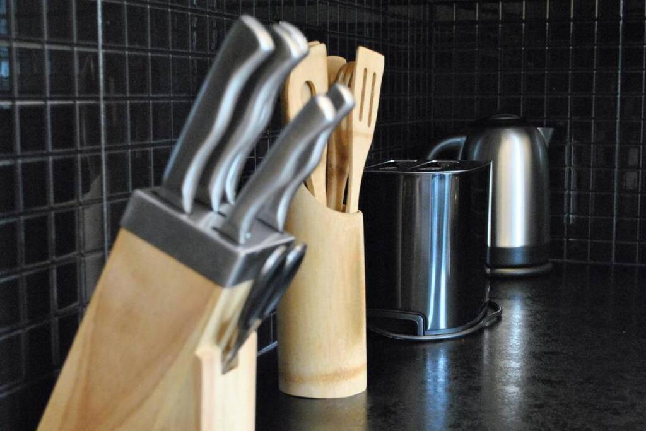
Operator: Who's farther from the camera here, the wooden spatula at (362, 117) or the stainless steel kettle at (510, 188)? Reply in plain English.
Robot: Comparing the wooden spatula at (362, 117) with the stainless steel kettle at (510, 188), the object at greater depth is the stainless steel kettle.
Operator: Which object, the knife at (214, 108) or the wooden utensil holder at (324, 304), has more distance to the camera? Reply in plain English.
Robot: Between the knife at (214, 108) and the wooden utensil holder at (324, 304), the greater distance from the camera belongs to the wooden utensil holder.
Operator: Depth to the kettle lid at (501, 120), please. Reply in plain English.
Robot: The kettle lid at (501, 120) lies at roughly 1.83 m from the camera.
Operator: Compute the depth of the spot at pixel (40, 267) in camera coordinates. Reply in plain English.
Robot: The picture puts the spot at pixel (40, 267) at a depth of 1.11 m.
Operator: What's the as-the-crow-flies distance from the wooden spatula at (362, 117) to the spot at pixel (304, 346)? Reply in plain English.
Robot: The straight-line distance between the wooden spatula at (362, 117) and the spot at pixel (304, 346) is 0.23 m.
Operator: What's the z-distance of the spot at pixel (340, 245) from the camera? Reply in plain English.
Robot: The camera sees the spot at pixel (340, 245) at a depth of 1.29 m.
